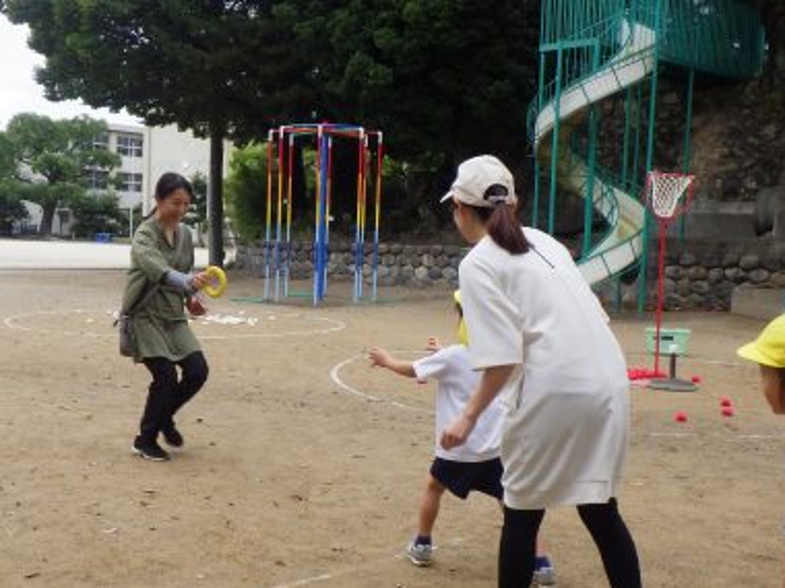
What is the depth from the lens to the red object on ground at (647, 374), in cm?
1060.2
